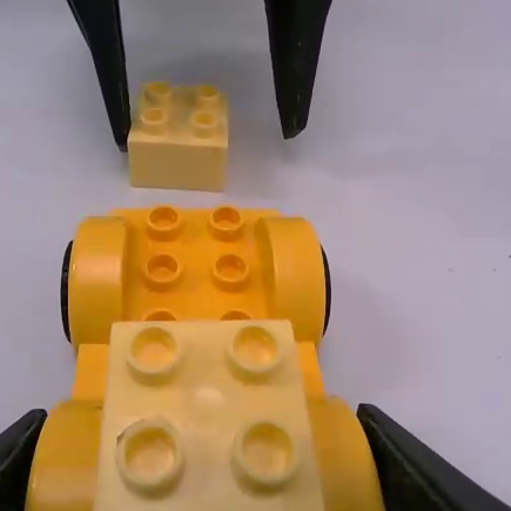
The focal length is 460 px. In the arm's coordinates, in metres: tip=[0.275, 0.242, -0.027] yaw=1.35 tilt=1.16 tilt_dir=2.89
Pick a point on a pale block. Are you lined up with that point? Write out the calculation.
Pale block: pixel (208, 388)
Spot straight below the gripper: (204, 433)
Gap right in the picture ≈ 0.000 m
Gap up in the picture ≈ -0.003 m
Picture right, in the arm's axes = (cos(yaw), sin(yaw)) = (cos(1.35), sin(1.35)) = (0.219, 0.976)
Picture up, in the arm's axes = (-sin(yaw), cos(yaw)) = (-0.976, 0.219)
Move = gap right × picture right + gap up × picture up = 0.000 × (0.219, 0.976) + (-0.003) × (-0.976, 0.219) = (0.003, -0.001) m
Target = tip + move = (0.275, 0.242) + (0.003, -0.001) = (0.278, 0.241) m
Distance to move = √(0.003² + (-0.001)²) = 0.003 m
Lined up (within 0.02 m)? 0.003 < 0.02, so yes
